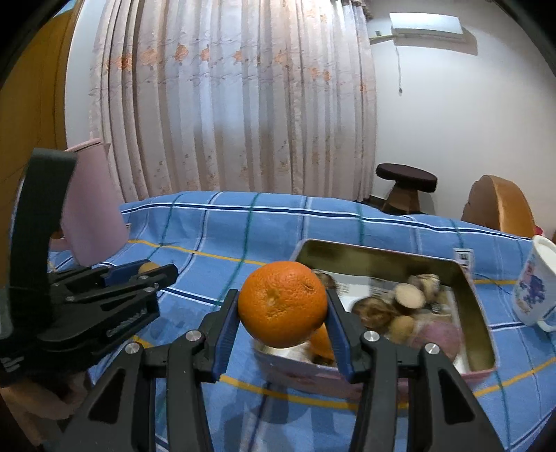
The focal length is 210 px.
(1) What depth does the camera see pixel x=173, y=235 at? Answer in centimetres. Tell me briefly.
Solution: Estimated at 32.9 centimetres.
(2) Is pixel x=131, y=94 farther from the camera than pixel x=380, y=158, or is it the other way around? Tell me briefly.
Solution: The farther one is pixel x=380, y=158.
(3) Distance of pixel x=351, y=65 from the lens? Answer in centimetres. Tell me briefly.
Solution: 140.4 centimetres.
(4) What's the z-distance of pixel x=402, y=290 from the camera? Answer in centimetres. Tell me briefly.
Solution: Depth: 18.1 centimetres.
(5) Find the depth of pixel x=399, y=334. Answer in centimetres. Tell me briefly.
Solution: That's 15.1 centimetres.
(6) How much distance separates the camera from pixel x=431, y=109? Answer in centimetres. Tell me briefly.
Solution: It's about 147.6 centimetres away.
